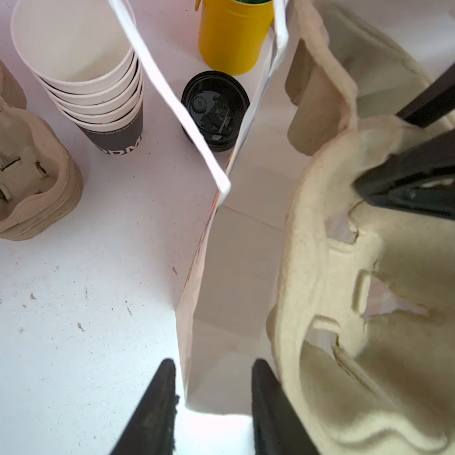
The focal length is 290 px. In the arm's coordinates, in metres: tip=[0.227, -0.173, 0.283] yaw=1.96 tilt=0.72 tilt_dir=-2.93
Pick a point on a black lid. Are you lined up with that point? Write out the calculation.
Black lid: at (216, 99)
Going straight down, the gripper lands at: (179, 314)
Offset right in the image ≈ 0.041 m
Offset up in the image ≈ 0.247 m
Image right, in the arm's axes = (cos(yaw), sin(yaw)) = (cos(1.96), sin(1.96)) = (-0.379, 0.925)
Image up, in the arm's axes = (-sin(yaw), cos(yaw)) = (-0.925, -0.379)
Move = offset right × image right + offset up × image up = 0.041 × (-0.379, 0.925) + 0.247 × (-0.925, -0.379) = (-0.244, -0.056) m
New position = tip + move = (0.227, -0.173) + (-0.244, -0.056) = (-0.017, -0.229) m
Distance to move = √((-0.244)² + (-0.056)²) = 0.250 m
Lined up (within 0.02 m)? 0.250 ≥ 0.02, so no
